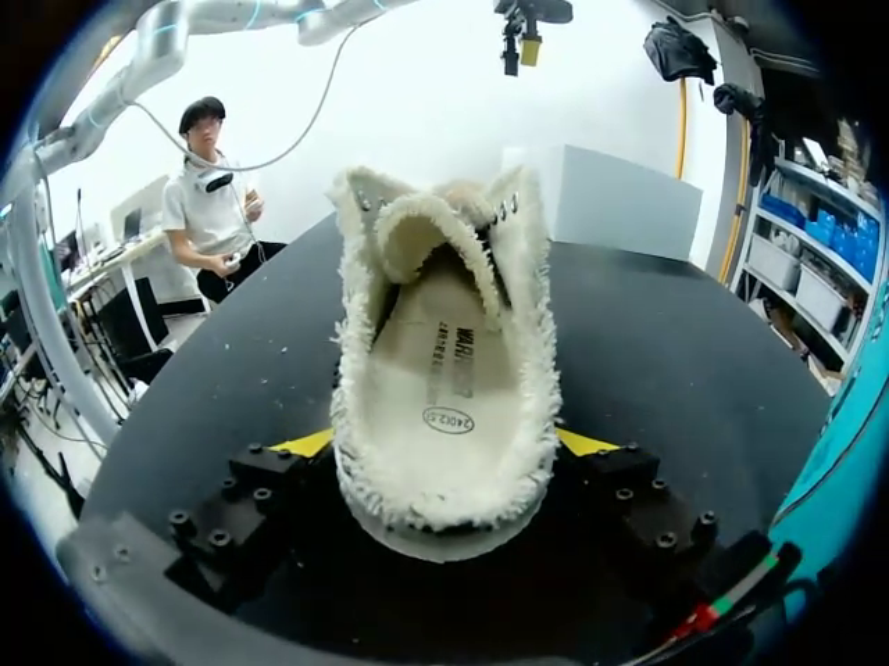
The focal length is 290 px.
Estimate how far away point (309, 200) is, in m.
1.214
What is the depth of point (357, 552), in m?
0.076
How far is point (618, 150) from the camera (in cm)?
116.4
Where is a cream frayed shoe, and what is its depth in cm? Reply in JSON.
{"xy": [445, 376], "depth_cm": 11.5}
